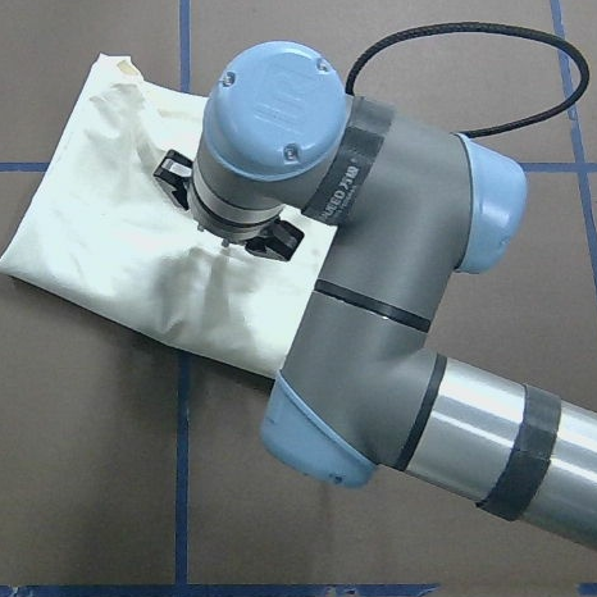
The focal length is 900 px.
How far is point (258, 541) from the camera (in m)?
0.771
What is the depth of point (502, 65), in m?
0.943
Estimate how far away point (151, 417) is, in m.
0.813
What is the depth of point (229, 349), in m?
0.810
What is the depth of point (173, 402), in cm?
81.4
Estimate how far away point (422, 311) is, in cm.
51.4
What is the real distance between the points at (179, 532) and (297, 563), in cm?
10.4
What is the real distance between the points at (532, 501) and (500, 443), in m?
0.039
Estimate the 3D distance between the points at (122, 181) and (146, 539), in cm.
33.5
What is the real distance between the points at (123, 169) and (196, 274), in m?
0.135
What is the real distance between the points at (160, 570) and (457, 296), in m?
0.373
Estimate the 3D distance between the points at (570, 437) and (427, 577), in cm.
31.3
